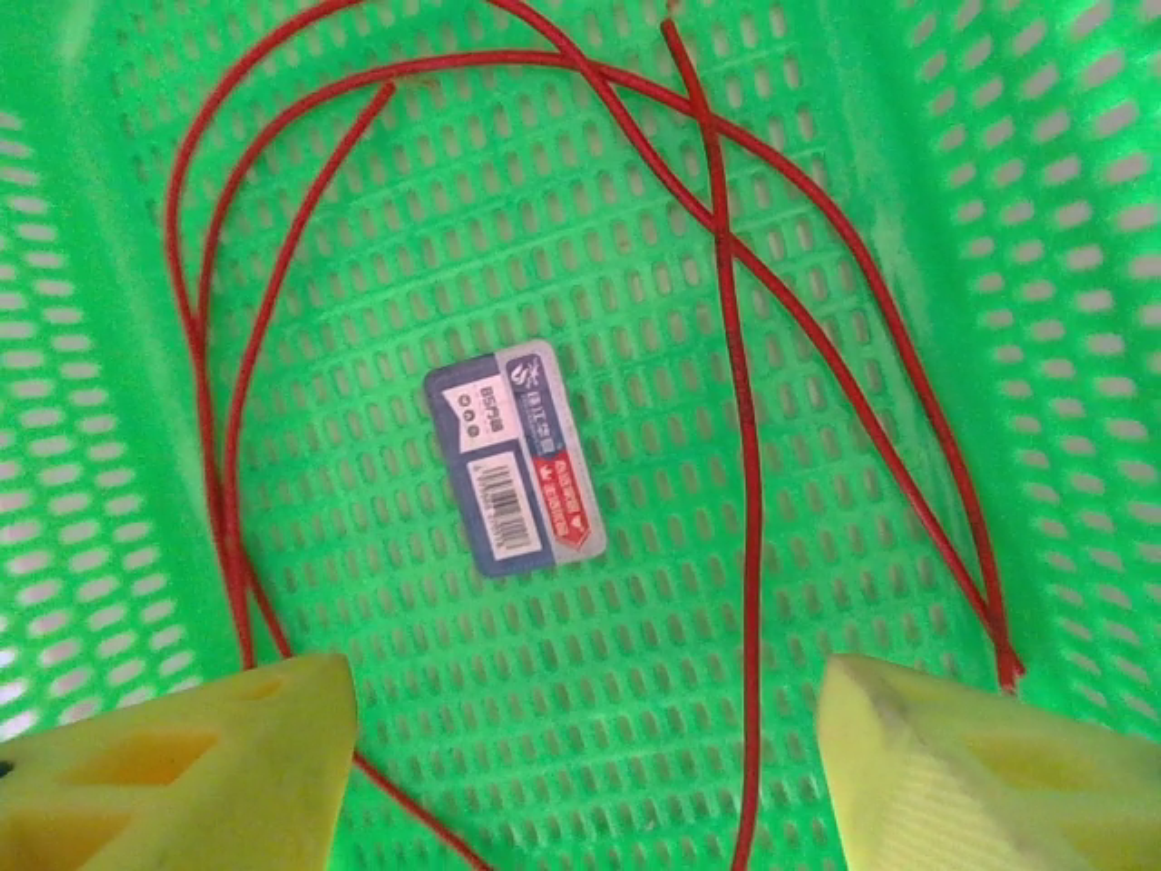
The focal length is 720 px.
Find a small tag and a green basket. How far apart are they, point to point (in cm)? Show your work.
Small tag: at (501, 412), depth ≈ 17.5 cm
Green basket: at (557, 708), depth ≈ 18.3 cm
Gap in the image plane ≈ 7.7 cm
Depth gap = 18.3 - 17.5 = 0.8 cm
Total distance = sqrt(gap in the image plane^2 + depth gap^2) = sqrt(7.7^2 + 0.8^2) = 7.7 cm
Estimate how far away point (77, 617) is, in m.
0.17
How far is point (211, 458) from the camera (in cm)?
18.9
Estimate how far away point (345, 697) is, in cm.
9.1
